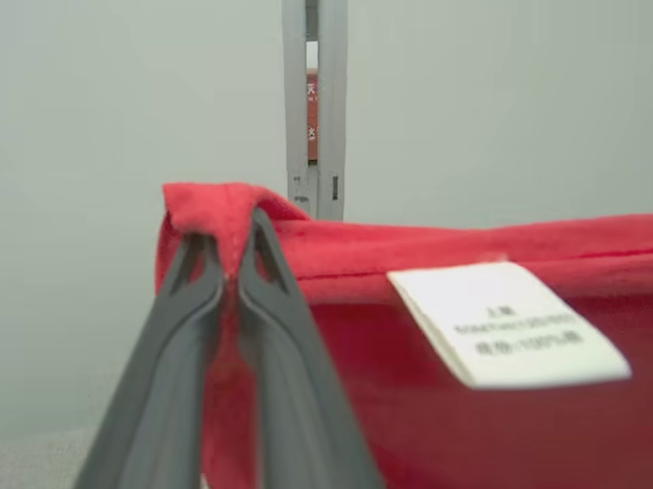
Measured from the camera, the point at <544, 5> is 70.6 cm away.
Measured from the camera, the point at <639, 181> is 86.6 cm away.
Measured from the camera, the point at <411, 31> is 65.8 cm away.
